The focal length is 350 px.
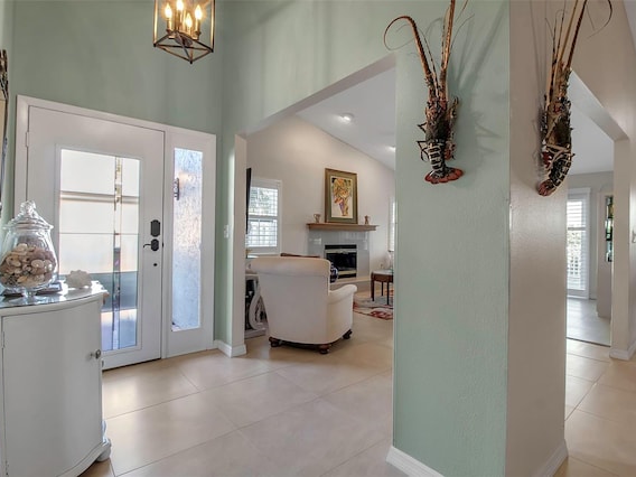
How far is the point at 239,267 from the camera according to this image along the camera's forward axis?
137 inches

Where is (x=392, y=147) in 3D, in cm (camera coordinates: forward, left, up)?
(697, -152, 185)

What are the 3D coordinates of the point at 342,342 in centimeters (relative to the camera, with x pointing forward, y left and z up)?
(386, -27, -115)

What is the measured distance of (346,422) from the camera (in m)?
2.20

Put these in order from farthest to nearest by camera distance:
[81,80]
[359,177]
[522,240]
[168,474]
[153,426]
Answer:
[359,177]
[81,80]
[153,426]
[168,474]
[522,240]

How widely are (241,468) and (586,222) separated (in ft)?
24.0

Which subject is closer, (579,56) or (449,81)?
(449,81)

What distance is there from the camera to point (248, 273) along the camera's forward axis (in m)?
4.43

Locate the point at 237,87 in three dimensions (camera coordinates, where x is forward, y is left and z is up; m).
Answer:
(3.42, 0.77, 1.47)

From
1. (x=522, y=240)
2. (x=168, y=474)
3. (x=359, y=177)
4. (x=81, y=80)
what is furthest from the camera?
(x=359, y=177)

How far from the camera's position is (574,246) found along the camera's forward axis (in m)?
6.56

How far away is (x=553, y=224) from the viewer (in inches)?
67.7

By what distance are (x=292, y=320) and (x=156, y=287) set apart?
4.37 ft

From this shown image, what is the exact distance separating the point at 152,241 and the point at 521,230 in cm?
300

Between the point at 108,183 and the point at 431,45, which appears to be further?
the point at 108,183

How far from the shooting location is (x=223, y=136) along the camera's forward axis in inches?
143

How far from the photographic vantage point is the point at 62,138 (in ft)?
9.24

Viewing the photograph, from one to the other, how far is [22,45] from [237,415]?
309cm

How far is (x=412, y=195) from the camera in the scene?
1.74m

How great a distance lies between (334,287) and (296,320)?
288 cm

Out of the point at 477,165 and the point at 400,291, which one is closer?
the point at 477,165

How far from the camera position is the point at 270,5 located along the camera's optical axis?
301 centimetres

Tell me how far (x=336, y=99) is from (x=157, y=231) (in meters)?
3.44
